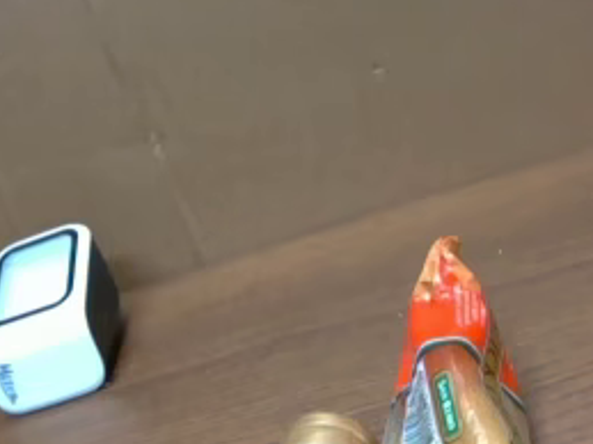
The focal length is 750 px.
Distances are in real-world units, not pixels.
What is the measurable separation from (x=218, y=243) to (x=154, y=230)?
0.059 metres

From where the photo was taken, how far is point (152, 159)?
2.091 ft

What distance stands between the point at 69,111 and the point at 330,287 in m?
0.269

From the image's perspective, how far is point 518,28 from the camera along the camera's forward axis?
0.580 metres

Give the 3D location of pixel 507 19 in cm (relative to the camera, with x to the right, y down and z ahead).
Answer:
(16.1, -15.5, 57.8)

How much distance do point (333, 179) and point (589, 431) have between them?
0.339 meters

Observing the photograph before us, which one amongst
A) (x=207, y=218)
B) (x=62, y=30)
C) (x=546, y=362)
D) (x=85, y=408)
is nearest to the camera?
(x=546, y=362)

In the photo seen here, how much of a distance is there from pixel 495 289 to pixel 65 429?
302 millimetres

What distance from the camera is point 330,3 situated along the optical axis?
57.9 cm

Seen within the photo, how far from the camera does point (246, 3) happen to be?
58.2 centimetres

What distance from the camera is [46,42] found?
23.65 inches

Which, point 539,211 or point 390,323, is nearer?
point 390,323

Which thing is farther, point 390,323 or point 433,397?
point 390,323

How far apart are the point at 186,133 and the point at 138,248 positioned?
0.120 metres

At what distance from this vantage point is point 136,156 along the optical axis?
2.094 ft

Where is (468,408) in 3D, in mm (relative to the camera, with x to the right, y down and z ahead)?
(67, 73, 292)

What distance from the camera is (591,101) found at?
60.0cm

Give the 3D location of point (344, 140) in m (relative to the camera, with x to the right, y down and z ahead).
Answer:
(0.040, -0.067, 0.623)

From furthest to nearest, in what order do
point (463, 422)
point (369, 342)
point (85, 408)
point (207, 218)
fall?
point (207, 218)
point (85, 408)
point (369, 342)
point (463, 422)

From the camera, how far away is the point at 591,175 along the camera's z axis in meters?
0.567

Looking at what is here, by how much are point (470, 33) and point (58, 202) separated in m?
0.378

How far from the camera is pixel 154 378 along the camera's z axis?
519 mm

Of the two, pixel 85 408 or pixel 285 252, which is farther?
pixel 285 252
